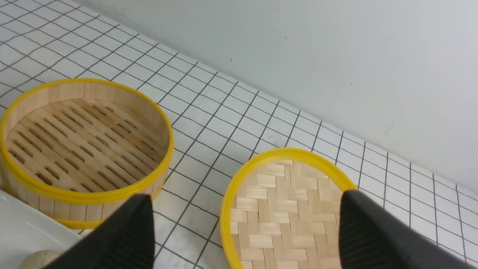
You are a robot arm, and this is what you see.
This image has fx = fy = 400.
In this image, is the basket at (x=86, y=144) narrower than 0.1 meters?
no

